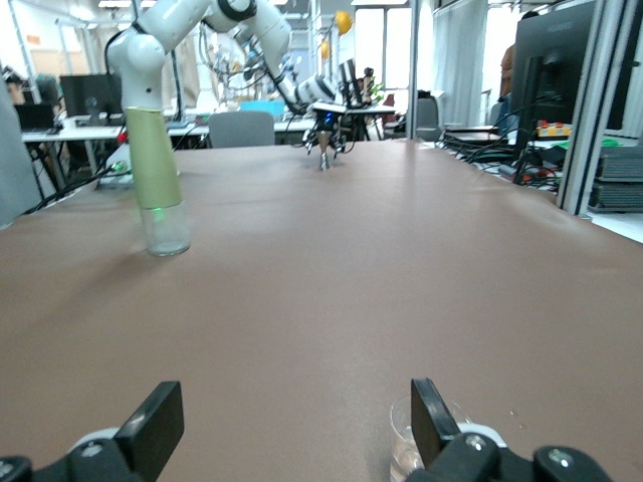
Query: Please tell me the depth of the bottle near column 157, row 180 as seen from the camera.
1) 32.7 centimeters 2) 9.6 centimeters 3) 60.3 centimeters 4) 17.7 centimeters
Result: 3
Query: Please tell me the depth of the spot at pixel column 521, row 421 as seen from the camera.
1) 32.0 centimeters 2) 8.2 centimeters 3) 20.4 centimeters 4) 13.0 centimeters
Result: 1
Query: Please tell me the depth of the spot at pixel column 458, row 273 as seen from the camera.
1) 169.0 centimeters 2) 32.7 centimeters 3) 56.5 centimeters 4) 97.7 centimeters
Result: 3
Query: Please tell me the depth of the spot at pixel column 391, row 315 as seen from the camera.
1) 47.0 centimeters 2) 90.2 centimeters 3) 24.5 centimeters
Result: 1
Query: Please tell me the depth of the spot at pixel column 411, row 461 as seen from the camera.
1) 16.7 centimeters 2) 42.4 centimeters 3) 26.6 centimeters 4) 10.5 centimeters
Result: 3
Query: Please tell me the depth of the spot at pixel column 534, row 375 as seen from the camera.
1) 16.8 centimeters 2) 36.9 centimeters
Result: 2
